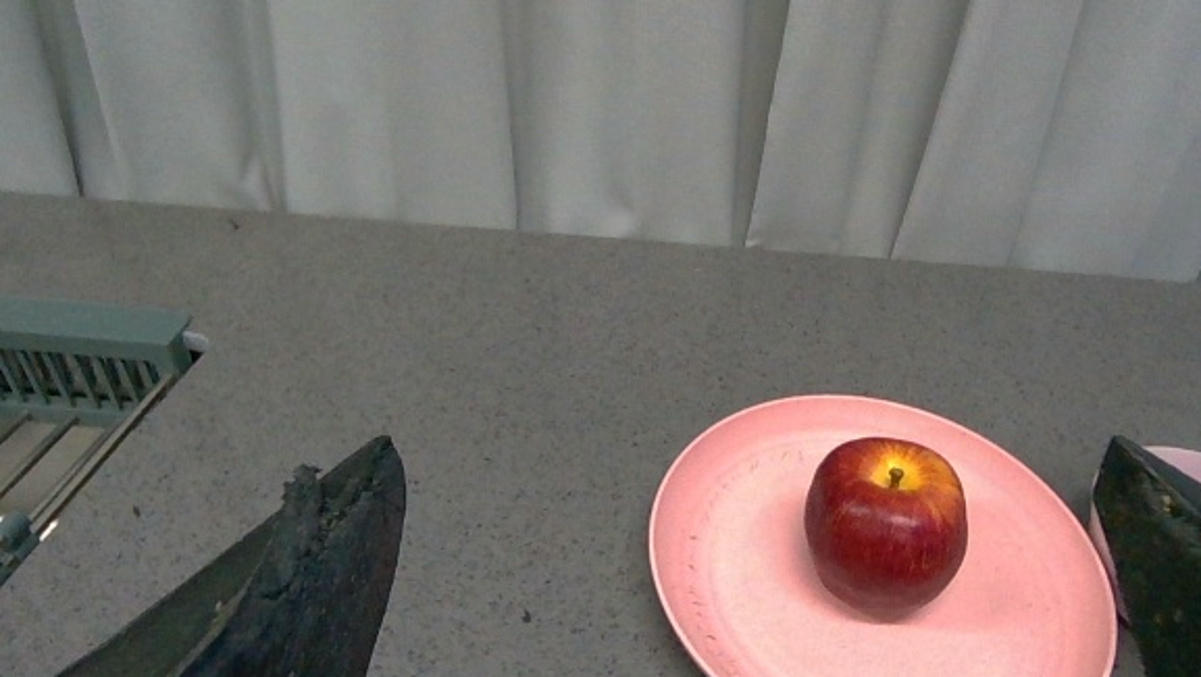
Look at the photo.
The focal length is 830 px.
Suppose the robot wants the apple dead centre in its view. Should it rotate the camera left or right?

Right

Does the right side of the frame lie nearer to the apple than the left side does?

Yes

